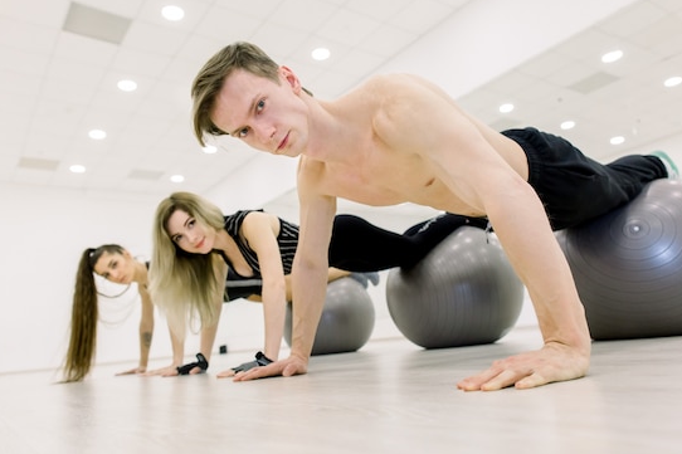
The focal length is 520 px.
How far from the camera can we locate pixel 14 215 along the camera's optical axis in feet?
27.3

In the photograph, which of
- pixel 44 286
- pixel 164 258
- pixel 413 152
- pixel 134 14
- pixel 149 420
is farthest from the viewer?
pixel 44 286

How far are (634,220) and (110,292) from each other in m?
8.71

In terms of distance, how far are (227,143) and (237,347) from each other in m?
3.12

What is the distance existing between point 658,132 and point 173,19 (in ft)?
19.8

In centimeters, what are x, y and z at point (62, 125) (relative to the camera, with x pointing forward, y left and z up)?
(637, 338, 124)

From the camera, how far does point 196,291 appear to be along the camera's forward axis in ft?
8.84

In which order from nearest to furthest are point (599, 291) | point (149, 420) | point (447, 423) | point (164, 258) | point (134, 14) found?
point (447, 423) → point (149, 420) → point (599, 291) → point (164, 258) → point (134, 14)

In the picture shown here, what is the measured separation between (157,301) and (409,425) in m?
2.27

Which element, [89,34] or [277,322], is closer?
[277,322]

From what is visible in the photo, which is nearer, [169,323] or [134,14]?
[169,323]

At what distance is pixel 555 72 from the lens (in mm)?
4351

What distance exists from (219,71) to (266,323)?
1.02 meters

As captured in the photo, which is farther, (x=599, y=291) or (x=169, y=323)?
(x=169, y=323)

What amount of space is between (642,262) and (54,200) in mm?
9085

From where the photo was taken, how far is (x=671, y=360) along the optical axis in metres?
1.04

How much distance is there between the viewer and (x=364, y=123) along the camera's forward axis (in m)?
1.38

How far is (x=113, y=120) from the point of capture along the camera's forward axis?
632 cm

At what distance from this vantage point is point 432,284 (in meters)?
2.46

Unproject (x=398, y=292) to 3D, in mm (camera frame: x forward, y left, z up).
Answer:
(2659, -297, -337)

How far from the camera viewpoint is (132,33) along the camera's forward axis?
4.73 m

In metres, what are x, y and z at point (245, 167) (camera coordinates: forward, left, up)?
(8.27, 1.51, 0.95)

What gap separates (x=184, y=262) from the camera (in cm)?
262
